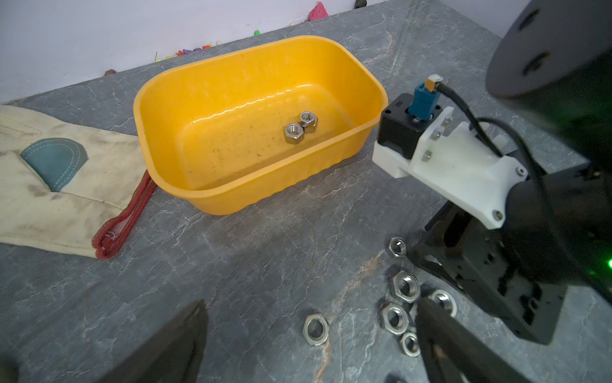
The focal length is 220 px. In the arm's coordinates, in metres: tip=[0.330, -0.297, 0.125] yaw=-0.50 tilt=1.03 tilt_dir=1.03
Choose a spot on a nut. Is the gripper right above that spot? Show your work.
Nut: pixel (315, 338)
Spot straight below the gripper: (300, 320)
Gap right in the picture ~ 0.013 m
Gap up in the picture ~ -0.012 m
Picture right, in the arm's axes = (cos(yaw), sin(yaw)) = (cos(-0.50), sin(-0.50)) = (0.878, -0.479)
Picture up, in the arm's axes = (-sin(yaw), cos(yaw)) = (0.479, 0.878)
Move = gap right * picture right + gap up * picture up = 0.013 * (0.878, -0.479) + (-0.012) * (0.479, 0.878) = (0.006, -0.017) m
New position = tip + move = (0.330, -0.297) + (0.006, -0.017) = (0.336, -0.314) m
Length of the move = sqrt(0.006**2 + (-0.017)**2) = 0.018 m
Lined up (within 0.02 m)? 0.018 < 0.02, so yes
